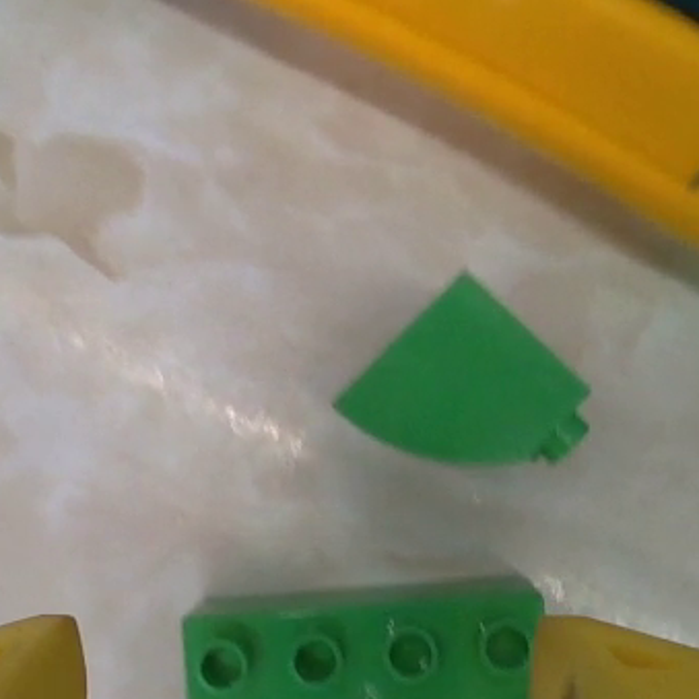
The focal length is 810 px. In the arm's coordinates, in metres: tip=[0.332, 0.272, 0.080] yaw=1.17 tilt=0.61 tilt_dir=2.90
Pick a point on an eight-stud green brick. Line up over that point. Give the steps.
Eight-stud green brick: pixel (365, 689)
Where the gripper would land: (337, 596)
Offset right in the image ≈ 0.004 m
Offset up in the image ≈ -0.016 m
Image right, in the arm's axes = (cos(yaw), sin(yaw)) = (cos(1.17), sin(1.17)) = (0.390, 0.921)
Image up, in the arm's axes = (-sin(yaw), cos(yaw)) = (-0.921, 0.390)
Move = offset right * image right + offset up * image up = 0.004 * (0.390, 0.921) + (-0.016) * (-0.921, 0.390) = (0.016, -0.003) m
New position = tip + move = (0.332, 0.272) + (0.016, -0.003) = (0.348, 0.269) m
Length of the move = sqrt(0.016^2 + (-0.003)^2) = 0.016 m
Already lined up (within 0.02 m)? 0.016 < 0.02, so yes
